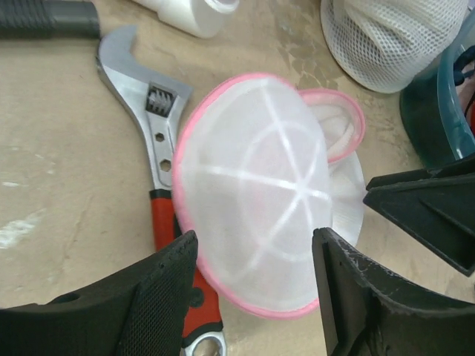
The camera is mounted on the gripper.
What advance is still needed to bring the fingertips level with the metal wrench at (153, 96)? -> Approx. 11.7cm.
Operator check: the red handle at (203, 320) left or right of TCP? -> Left.
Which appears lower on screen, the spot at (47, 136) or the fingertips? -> The fingertips.
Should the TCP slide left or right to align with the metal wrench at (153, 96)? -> Left.
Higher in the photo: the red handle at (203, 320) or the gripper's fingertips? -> The gripper's fingertips.
